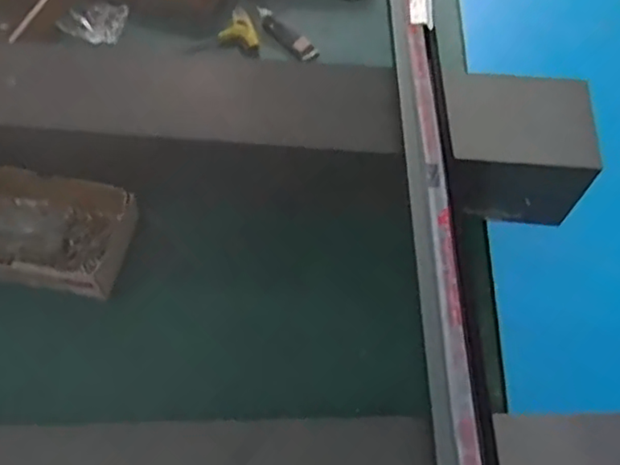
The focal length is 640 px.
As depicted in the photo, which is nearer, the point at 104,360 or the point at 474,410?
the point at 474,410

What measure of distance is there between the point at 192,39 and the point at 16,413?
540 mm

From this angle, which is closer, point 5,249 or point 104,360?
point 5,249

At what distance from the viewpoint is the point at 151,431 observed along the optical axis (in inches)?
18.79

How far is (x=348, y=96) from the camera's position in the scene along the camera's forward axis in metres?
0.66

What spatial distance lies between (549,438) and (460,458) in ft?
0.33

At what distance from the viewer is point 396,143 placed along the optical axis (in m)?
0.60

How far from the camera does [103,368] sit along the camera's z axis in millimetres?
847

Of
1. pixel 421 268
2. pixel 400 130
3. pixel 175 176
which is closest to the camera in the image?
pixel 421 268

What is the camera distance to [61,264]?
65.1cm

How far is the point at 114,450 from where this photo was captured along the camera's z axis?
0.47 meters

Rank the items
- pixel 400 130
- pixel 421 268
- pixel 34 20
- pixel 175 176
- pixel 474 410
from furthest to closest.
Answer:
1. pixel 34 20
2. pixel 175 176
3. pixel 400 130
4. pixel 421 268
5. pixel 474 410

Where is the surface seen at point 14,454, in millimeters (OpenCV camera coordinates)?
(-212, 159, 455)

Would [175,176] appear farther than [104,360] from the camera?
No

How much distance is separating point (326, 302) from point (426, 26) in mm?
299

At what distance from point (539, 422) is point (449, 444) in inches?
3.72

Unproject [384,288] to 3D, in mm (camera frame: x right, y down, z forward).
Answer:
(72, 54, 627)

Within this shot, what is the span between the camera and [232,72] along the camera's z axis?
2.471 ft

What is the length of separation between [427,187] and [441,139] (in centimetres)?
5.2

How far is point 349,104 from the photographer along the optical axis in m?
0.66

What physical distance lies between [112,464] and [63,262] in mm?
254

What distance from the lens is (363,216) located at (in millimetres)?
616

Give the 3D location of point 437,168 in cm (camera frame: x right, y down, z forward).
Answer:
(11.3, -5.7, 57.6)
